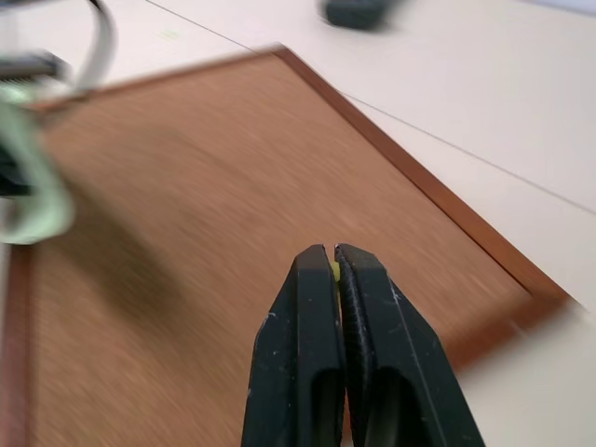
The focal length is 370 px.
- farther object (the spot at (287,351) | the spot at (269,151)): The spot at (269,151).
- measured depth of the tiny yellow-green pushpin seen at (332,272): 77 mm.
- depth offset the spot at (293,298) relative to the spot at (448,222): -169 mm.
